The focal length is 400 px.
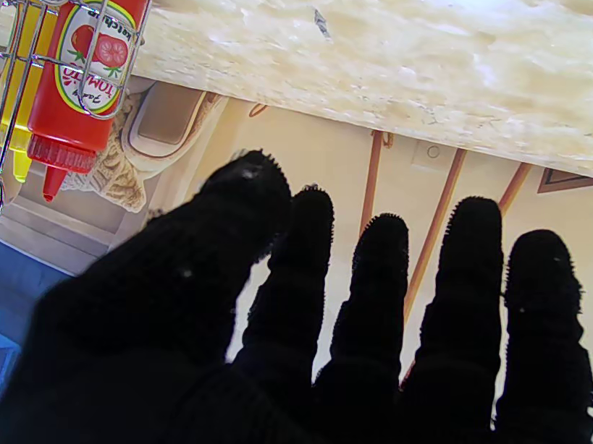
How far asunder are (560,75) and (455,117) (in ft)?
0.413

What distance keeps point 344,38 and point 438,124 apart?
0.151 meters

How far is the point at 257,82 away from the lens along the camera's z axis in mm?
434

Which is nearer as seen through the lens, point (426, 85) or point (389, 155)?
point (426, 85)

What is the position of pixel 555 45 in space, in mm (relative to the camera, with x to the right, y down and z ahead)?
(123, -84, 180)

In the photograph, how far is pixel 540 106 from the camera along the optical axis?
0.249m

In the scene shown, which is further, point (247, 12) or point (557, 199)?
point (557, 199)

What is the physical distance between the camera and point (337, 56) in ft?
0.947

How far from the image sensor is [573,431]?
0.272ft

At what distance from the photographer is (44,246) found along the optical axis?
0.654 meters

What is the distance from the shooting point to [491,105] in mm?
277

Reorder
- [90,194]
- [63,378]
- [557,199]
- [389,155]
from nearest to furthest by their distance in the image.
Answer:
[63,378] < [557,199] < [389,155] < [90,194]

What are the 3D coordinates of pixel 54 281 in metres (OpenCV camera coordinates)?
(-0.369, 0.092, 0.634)

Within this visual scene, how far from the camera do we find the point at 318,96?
0.412 meters

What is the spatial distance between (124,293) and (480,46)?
0.216 m

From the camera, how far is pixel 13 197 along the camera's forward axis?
2.311ft

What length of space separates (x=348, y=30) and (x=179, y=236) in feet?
0.703

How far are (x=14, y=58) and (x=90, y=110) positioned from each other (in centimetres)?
6.8

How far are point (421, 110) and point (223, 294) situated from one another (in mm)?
318

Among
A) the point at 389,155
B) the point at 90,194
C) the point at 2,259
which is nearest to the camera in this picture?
the point at 389,155

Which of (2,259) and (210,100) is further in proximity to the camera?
(2,259)

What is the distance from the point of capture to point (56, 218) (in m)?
0.653

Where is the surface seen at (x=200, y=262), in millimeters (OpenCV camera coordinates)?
(-16, 7, 69)
